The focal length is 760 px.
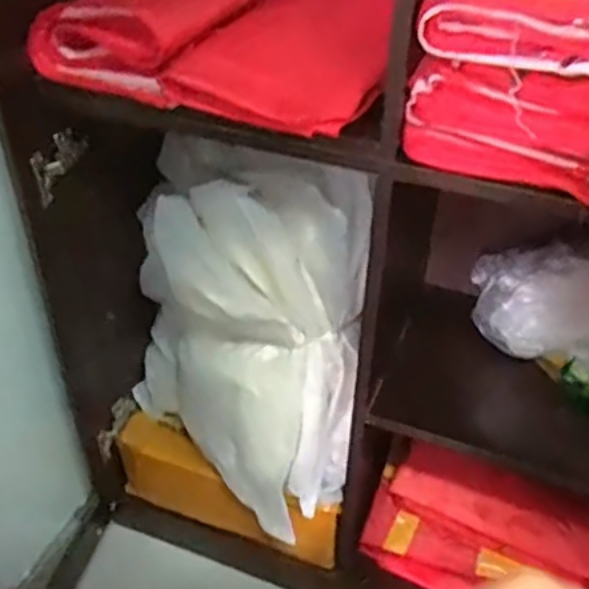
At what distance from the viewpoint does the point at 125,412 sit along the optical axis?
1.19 meters

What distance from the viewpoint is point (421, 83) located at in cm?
66.6

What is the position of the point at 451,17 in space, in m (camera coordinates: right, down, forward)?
(0.127, -0.223, 0.631)

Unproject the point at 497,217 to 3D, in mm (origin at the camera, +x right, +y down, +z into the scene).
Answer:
(278, -104, 1046)

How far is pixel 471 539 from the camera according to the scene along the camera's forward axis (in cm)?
107.1

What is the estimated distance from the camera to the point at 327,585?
1.17 metres

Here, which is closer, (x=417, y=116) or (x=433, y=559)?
(x=417, y=116)

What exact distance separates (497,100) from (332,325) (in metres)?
0.39

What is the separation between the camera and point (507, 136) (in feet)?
2.15

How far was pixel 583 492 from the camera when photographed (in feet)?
3.48

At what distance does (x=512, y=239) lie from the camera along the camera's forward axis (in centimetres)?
104.8

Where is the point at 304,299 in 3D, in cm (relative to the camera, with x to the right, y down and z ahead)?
(1.2, 0.6, 92.9)

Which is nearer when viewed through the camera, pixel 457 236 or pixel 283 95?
pixel 283 95

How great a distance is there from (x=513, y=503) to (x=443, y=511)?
0.332 feet

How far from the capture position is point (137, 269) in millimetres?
1138

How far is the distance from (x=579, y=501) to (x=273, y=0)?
780 mm

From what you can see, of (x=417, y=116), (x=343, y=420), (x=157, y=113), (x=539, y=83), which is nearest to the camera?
(x=539, y=83)

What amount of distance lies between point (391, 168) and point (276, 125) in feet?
0.38

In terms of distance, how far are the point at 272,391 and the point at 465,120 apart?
45.6 cm

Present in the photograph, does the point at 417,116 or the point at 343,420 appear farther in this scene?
the point at 343,420

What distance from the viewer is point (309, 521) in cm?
105.3

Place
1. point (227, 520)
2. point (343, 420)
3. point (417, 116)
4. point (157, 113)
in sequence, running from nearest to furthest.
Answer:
point (417, 116) → point (157, 113) → point (343, 420) → point (227, 520)

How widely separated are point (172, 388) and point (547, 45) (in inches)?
31.23
